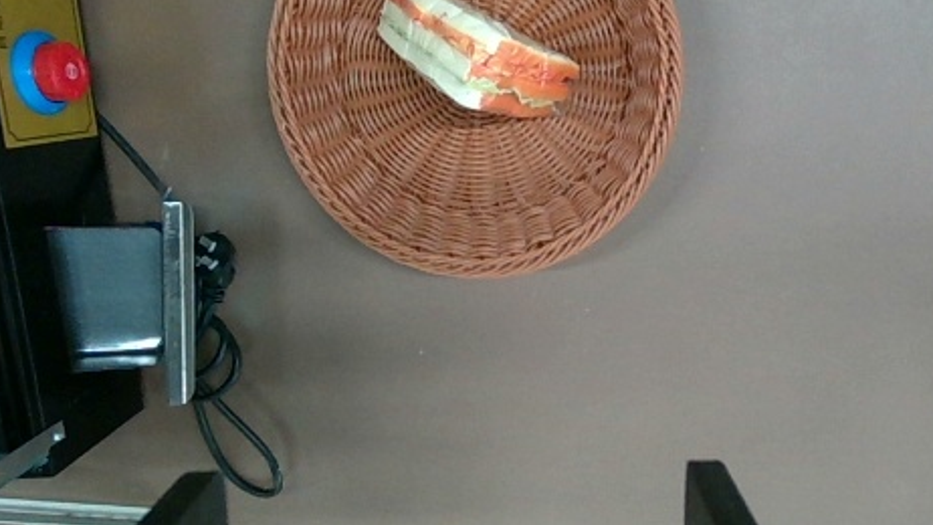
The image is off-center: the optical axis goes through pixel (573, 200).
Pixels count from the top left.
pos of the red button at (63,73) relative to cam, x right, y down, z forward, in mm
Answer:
-356, -88, 544
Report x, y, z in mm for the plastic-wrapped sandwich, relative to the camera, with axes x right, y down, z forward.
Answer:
-49, -81, 484
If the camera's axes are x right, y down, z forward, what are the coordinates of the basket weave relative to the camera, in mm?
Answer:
-90, -7, 610
